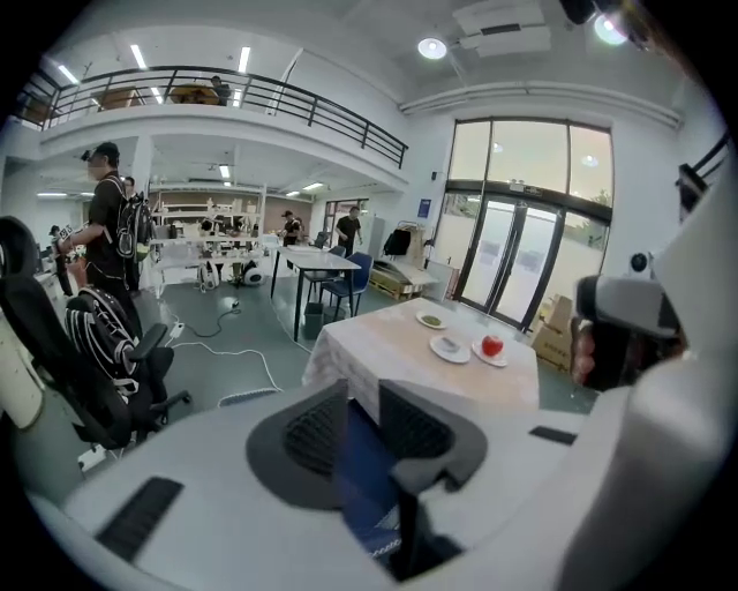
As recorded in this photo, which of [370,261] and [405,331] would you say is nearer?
[405,331]

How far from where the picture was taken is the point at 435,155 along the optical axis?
11.084 feet

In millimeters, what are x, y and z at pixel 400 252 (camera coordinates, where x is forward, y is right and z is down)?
(4287, 874, -1094)

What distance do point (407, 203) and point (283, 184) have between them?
4.051 metres

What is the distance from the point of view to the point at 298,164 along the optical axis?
3.363 meters

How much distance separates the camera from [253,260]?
2.649 metres

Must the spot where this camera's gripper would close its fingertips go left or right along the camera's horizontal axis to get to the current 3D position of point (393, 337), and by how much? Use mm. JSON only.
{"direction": "right", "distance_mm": 88}

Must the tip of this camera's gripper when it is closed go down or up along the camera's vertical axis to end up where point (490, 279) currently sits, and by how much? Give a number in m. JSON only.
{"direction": "up", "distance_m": 0.366}

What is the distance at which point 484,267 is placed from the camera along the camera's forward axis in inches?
124.17

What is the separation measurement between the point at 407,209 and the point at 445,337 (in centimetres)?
434.7

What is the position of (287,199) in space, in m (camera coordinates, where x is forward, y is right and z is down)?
(5.143, -2.652, -3.254)

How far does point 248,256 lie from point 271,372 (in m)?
2.478

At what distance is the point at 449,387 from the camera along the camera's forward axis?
397 mm

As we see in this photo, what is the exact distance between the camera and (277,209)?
5.117 meters

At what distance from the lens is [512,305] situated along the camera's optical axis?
9.160ft

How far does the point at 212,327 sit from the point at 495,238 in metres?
4.668

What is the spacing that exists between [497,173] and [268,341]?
480.9 cm

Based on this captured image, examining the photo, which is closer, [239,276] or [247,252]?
[239,276]

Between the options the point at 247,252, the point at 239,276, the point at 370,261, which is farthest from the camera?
the point at 247,252

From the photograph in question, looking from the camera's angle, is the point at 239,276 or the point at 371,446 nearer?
the point at 371,446

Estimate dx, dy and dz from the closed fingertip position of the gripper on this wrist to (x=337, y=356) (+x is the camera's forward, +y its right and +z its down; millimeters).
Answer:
(450, -105, 151)

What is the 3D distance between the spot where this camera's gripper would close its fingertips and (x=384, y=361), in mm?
381

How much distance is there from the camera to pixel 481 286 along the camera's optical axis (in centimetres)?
324.5

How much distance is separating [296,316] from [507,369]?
1.515 metres

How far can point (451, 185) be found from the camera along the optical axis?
11.254 feet

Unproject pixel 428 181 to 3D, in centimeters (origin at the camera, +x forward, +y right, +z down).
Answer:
(363.4, 150.3, -274.9)

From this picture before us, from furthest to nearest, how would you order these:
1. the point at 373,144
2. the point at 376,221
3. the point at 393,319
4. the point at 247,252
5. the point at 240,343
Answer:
1. the point at 376,221
2. the point at 373,144
3. the point at 247,252
4. the point at 240,343
5. the point at 393,319
